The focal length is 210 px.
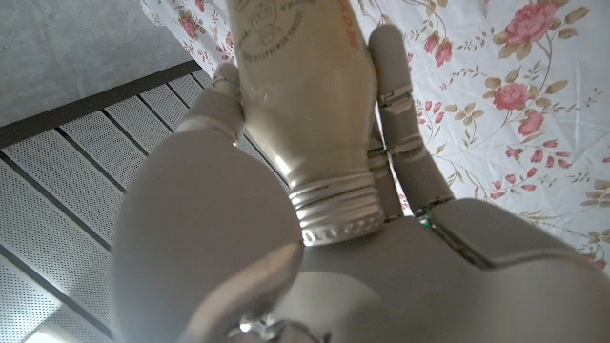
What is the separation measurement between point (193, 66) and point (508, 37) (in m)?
1.711

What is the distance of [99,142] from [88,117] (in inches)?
5.23

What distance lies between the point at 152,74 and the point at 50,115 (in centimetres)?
53.2

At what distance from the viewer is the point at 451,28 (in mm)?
394

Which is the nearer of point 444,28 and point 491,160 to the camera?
point 444,28

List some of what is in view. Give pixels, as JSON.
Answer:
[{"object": "bottle", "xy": [296, 77]}]

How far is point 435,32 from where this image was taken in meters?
0.408

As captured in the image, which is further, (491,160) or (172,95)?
(172,95)

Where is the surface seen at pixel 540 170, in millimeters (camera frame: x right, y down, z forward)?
(500, -12, 441)

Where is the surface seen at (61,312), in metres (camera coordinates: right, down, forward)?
(-1.004, 0.524, 0.892)

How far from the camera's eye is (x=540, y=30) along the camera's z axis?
34.5cm

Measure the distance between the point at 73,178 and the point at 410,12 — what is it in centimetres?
145.9

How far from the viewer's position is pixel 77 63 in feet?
3.080

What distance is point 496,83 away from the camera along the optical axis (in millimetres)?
402

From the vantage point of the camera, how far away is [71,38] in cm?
84.7

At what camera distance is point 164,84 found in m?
1.377

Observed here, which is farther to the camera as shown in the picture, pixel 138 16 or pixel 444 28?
pixel 138 16

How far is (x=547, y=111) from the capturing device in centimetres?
39.1
